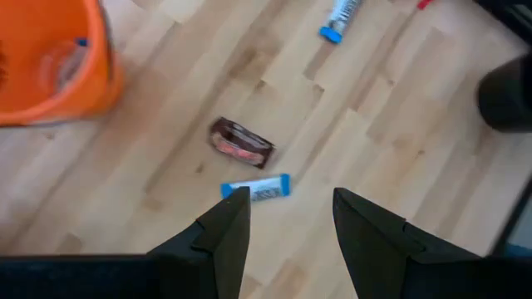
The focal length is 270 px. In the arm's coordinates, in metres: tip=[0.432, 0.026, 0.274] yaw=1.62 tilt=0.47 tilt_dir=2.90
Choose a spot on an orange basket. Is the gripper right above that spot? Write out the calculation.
Orange basket: pixel (61, 75)
Spot straight below the gripper: (248, 185)
Error right in the image ≈ -0.239 m
Error up in the image ≈ 0.139 m
Image right, in the arm's axes = (cos(yaw), sin(yaw)) = (cos(1.62), sin(1.62)) = (-0.049, 0.999)
Image up, in the arm's axes = (-sin(yaw), cos(yaw)) = (-0.999, -0.049)
Move = error right × image right + error up × image up = -0.239 × (-0.049, 0.999) + 0.139 × (-0.999, -0.049) = (-0.127, -0.246) m
Target = tip + move = (0.432, 0.026) + (-0.127, -0.246) = (0.305, -0.220) m
Distance to move = √((-0.127)² + (-0.246)²) = 0.277 m
Lined up (within 0.02 m)? 0.277 ≥ 0.02, so no
